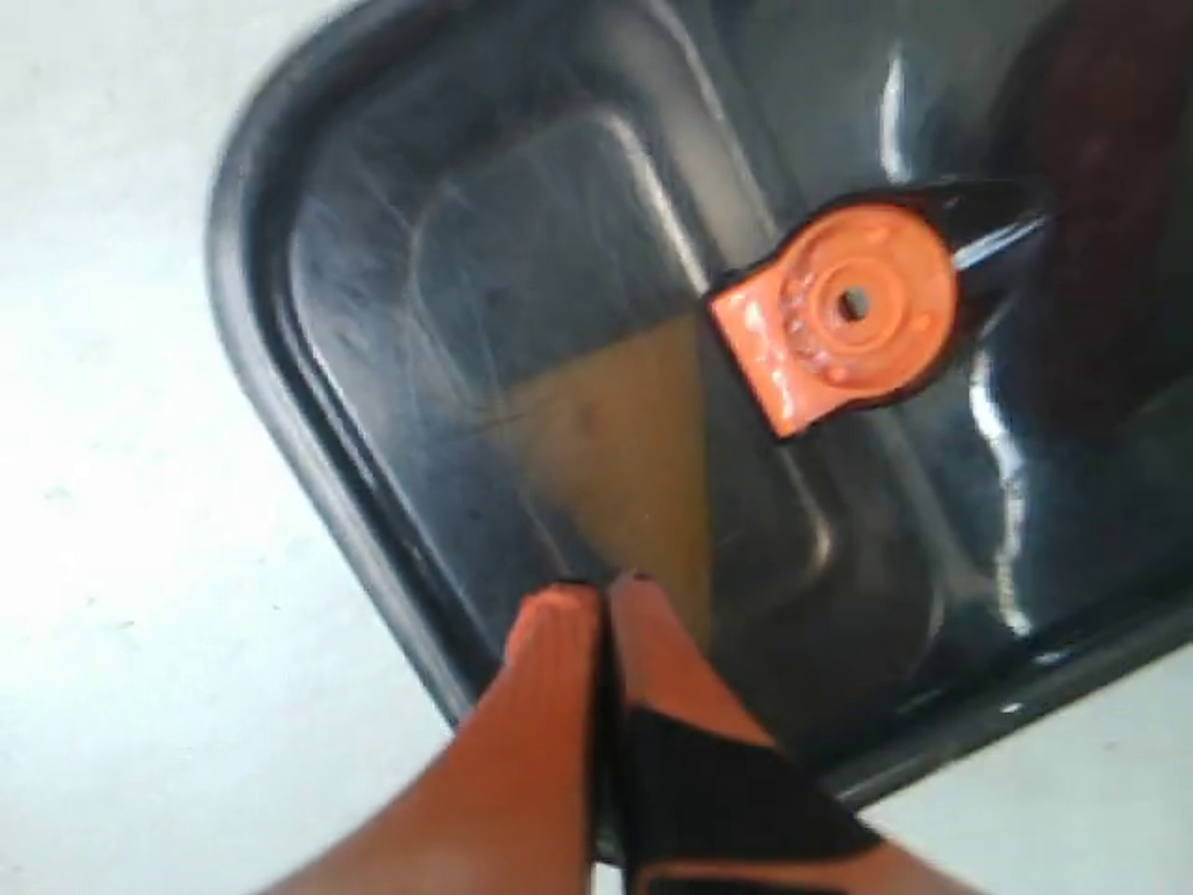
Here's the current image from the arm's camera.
width of the orange valve at pixel (843, 321)? Use millimetres. Answer in a sentence.

The orange valve at pixel (843, 321) has a width of 41 mm.

Along the viewing direction, how far away is the orange valve at pixel (843, 321)? Use millimetres. Answer in a sentence.

The depth of the orange valve at pixel (843, 321) is 165 mm.

